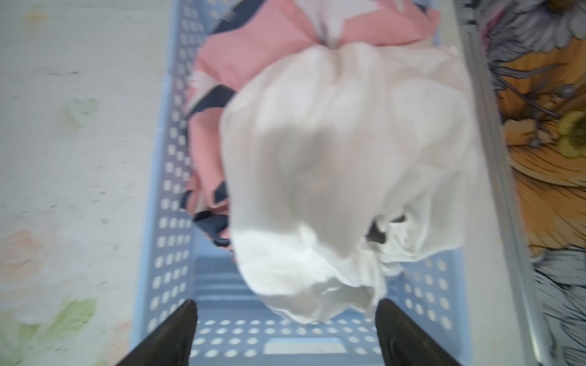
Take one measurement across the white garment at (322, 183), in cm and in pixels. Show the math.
Physical size ≈ 19.3 cm
Edge pixels: (230, 193), (475, 167)
Apparent size = √((475 - 230)² + (193 - 167)²) = 246 px
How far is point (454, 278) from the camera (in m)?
0.169
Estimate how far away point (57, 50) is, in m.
0.255
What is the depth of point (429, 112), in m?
0.149
